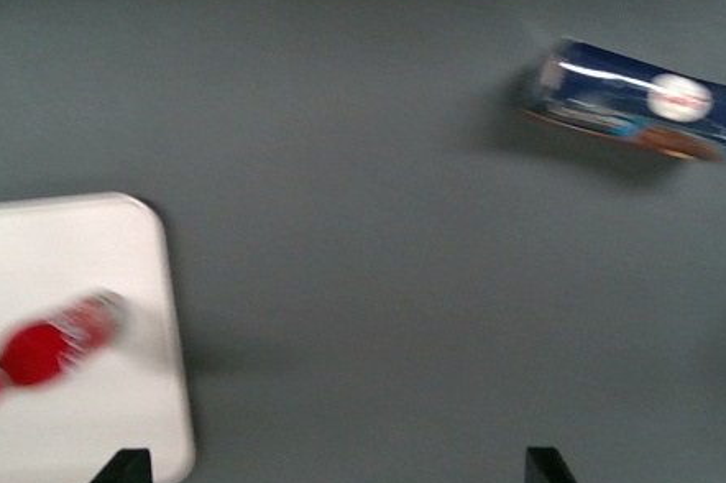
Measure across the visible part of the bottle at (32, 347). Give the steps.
Actual size ≈ 4.2 cm
Edges: (23, 328), (49, 381)
Size in pixels = √((49 − 23)² + (381 − 328)²) = 59 px
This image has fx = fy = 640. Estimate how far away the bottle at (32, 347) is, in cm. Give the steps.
Depth = focal length × actual size / size in pixels = 640 × 4.2 / 59 = 45.6 cm
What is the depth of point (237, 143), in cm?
55.1
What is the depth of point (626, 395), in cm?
57.1
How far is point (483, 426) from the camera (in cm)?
57.7
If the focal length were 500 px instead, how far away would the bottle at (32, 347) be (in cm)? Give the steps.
Depth = focal length × actual size / size in pixels = 500 × 4.2 / 59 = 35.6 cm
